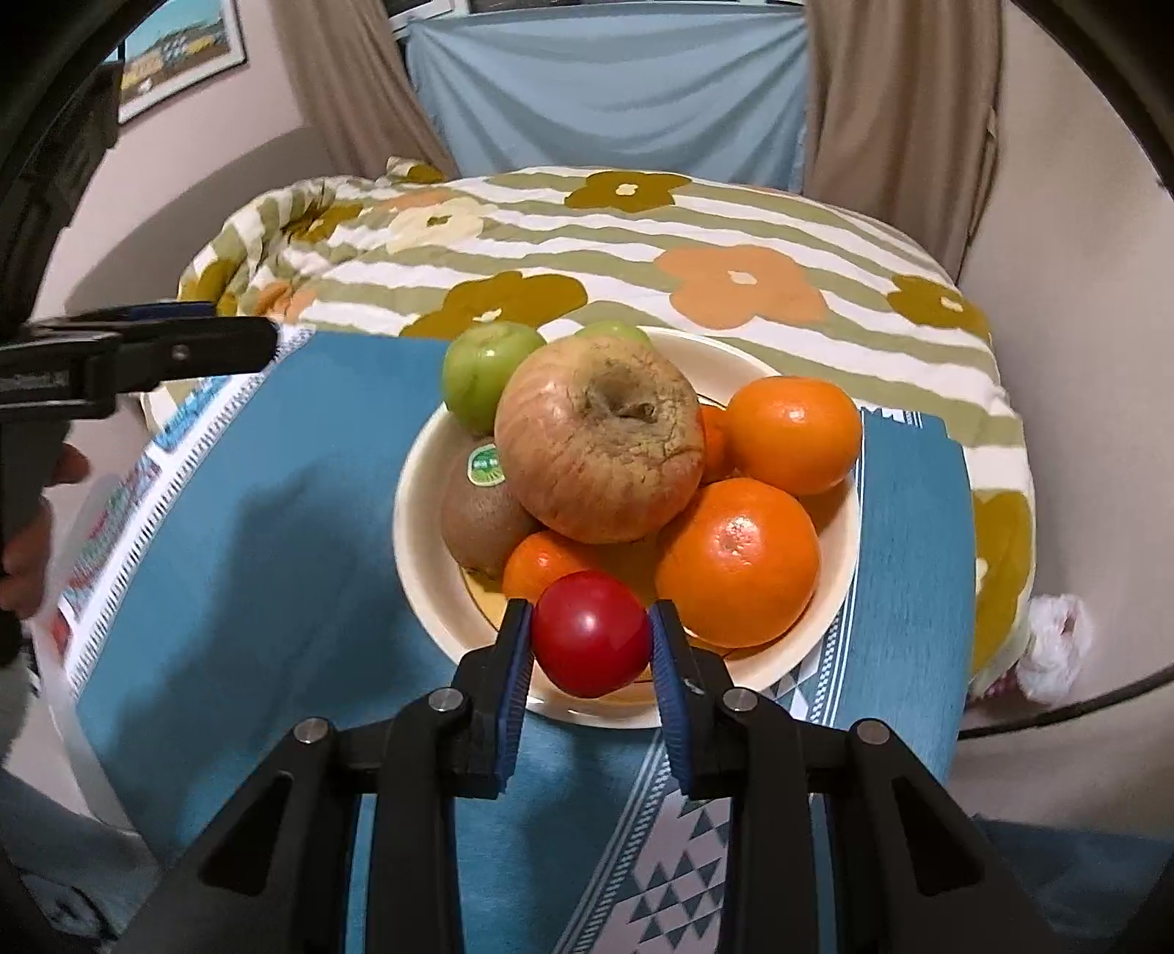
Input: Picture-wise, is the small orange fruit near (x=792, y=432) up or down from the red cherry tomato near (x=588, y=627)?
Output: Up
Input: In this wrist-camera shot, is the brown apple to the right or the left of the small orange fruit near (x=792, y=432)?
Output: Left
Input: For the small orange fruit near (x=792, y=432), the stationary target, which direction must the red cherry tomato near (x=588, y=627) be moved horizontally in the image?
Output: Right
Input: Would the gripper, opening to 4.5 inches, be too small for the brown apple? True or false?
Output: False
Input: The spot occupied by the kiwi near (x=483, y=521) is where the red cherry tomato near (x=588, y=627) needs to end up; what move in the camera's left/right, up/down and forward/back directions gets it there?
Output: Left by 1.6 inches, up by 0.9 inches, forward by 2.7 inches
